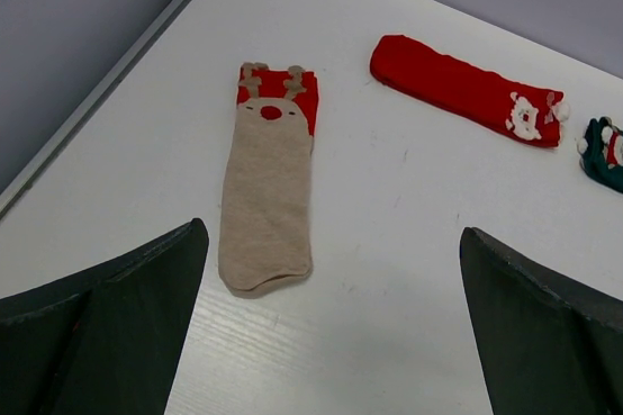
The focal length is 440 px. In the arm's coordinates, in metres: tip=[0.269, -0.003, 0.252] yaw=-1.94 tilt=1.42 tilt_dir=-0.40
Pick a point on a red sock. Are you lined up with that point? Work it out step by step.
Red sock: pixel (521, 111)
Spot straight below the gripper: (276, 353)
Offset right in the picture ≈ 0.259 m
Offset up in the picture ≈ 0.280 m
Picture right, in the arm's axes = (cos(yaw), sin(yaw)) = (cos(-1.94), sin(-1.94)) = (-0.361, -0.933)
Picture up, in the arm's axes = (-sin(yaw), cos(yaw)) = (0.933, -0.361)
Move = offset right × picture right + offset up × picture up = 0.259 × (-0.361, -0.933) + 0.280 × (0.933, -0.361) = (0.168, -0.343) m
Target = tip + move = (0.269, -0.003) + (0.168, -0.343) = (0.437, -0.346) m
Length of the move = √(0.168² + (-0.343)²) = 0.382 m
Lined up (within 0.02 m)? 0.382 ≥ 0.02, so no
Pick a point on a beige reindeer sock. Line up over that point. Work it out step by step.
Beige reindeer sock: pixel (265, 253)
Spot straight below the gripper: (276, 353)
Offset right in the picture ≈ -0.018 m
Offset up in the picture ≈ 0.079 m
Picture right, in the arm's axes = (cos(yaw), sin(yaw)) = (cos(-1.94), sin(-1.94)) = (-0.361, -0.933)
Picture up, in the arm's axes = (-sin(yaw), cos(yaw)) = (0.933, -0.361)
Move = offset right × picture right + offset up × picture up = -0.018 × (-0.361, -0.933) + 0.079 × (0.933, -0.361) = (0.080, -0.012) m
Target = tip + move = (0.269, -0.003) + (0.080, -0.012) = (0.349, -0.015) m
Length of the move = √(0.080² + (-0.012)²) = 0.081 m
Lined up to begin with (within 0.02 m)? 0.081 ≥ 0.02, so no
